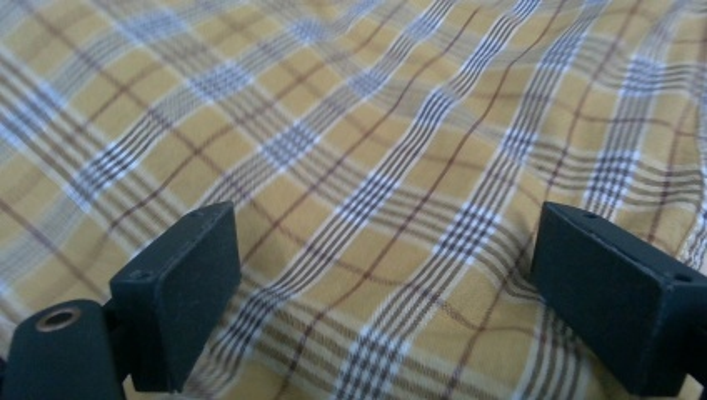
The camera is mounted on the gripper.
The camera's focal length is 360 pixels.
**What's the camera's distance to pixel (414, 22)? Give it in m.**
Its depth is about 0.189 m.

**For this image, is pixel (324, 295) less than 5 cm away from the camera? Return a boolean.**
false

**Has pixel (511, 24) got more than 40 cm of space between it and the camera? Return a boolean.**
false

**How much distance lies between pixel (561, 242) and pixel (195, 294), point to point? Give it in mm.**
Just about 79 mm.

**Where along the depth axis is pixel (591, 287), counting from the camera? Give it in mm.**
74 mm or so.

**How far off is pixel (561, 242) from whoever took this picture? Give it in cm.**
8.1 cm, roughly.

